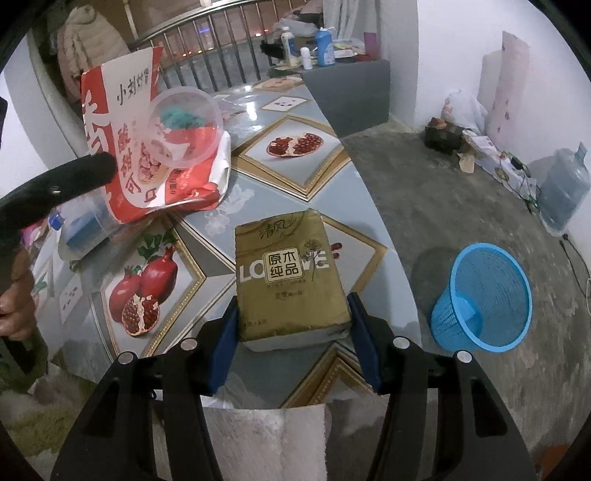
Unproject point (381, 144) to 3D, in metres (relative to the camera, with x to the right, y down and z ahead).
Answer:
(0.442, -0.505, 1.006)

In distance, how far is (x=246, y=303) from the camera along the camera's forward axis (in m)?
0.10

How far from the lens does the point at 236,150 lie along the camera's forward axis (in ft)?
0.81

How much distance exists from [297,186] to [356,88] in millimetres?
1028

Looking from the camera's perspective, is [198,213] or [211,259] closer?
[211,259]

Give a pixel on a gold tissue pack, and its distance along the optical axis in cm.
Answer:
(288, 274), 11.0 cm

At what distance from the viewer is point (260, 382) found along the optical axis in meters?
0.11

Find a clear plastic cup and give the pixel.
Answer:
(185, 126)

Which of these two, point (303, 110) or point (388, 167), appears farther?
point (388, 167)

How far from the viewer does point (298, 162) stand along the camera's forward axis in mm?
212

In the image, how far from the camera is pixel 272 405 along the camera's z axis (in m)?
0.10

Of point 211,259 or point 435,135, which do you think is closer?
point 211,259

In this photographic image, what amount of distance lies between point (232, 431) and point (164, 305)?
9.9 centimetres

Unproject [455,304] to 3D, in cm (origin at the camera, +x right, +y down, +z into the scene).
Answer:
(31.4, 11.6, 34.7)

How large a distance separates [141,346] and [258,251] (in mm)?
115

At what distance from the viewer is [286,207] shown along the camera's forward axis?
0.584ft

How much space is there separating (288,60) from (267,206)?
1.02 metres

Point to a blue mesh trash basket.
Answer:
(484, 296)

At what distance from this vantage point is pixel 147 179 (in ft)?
0.63

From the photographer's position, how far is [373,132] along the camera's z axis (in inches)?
42.55
